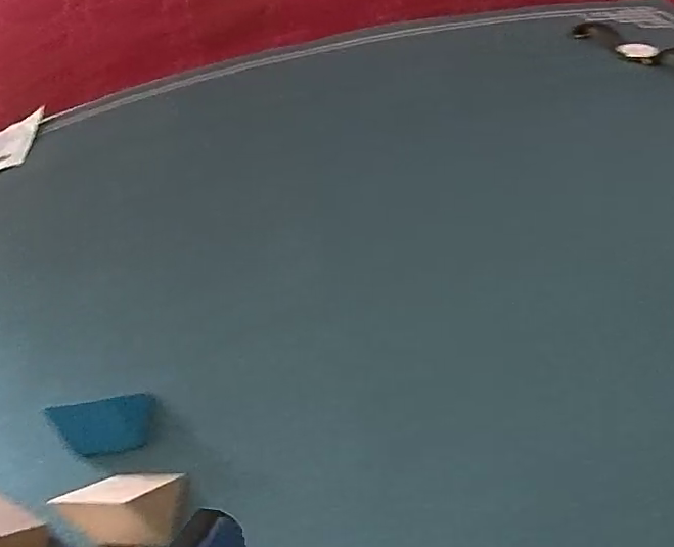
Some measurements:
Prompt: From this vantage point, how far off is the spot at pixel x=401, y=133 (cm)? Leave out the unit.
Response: 36.7

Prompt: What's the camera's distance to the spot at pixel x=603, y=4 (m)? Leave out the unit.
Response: 0.544

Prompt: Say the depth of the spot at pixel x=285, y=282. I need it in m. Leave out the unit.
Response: 0.271

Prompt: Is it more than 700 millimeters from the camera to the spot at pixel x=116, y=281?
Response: No.

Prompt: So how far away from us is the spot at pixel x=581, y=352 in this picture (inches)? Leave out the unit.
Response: 8.0

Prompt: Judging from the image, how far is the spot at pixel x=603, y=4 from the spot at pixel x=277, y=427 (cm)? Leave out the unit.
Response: 53.8

